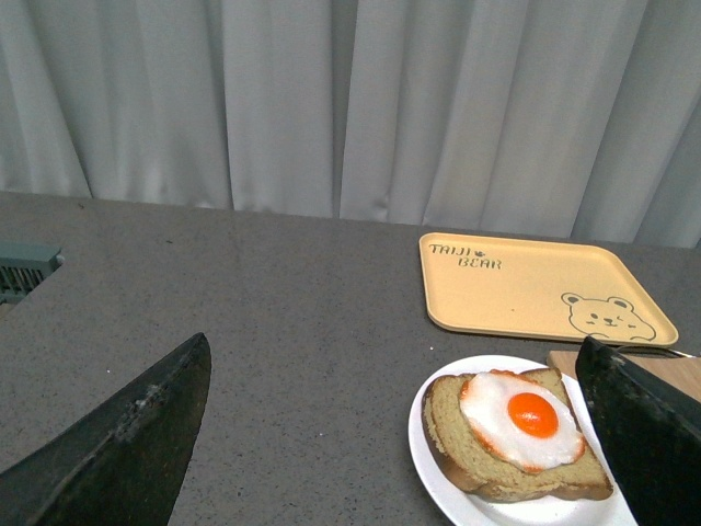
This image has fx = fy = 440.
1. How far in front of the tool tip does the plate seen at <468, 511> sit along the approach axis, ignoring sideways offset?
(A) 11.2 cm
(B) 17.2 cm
(A)
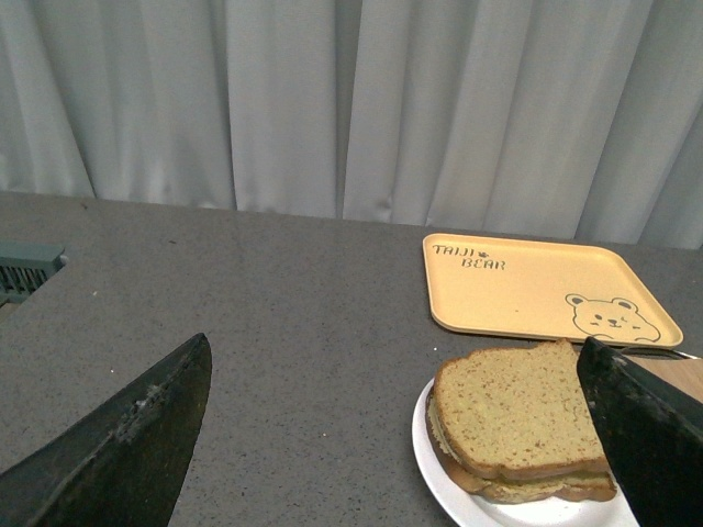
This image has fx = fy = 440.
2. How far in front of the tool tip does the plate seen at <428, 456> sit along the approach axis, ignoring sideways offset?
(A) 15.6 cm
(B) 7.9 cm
(A)
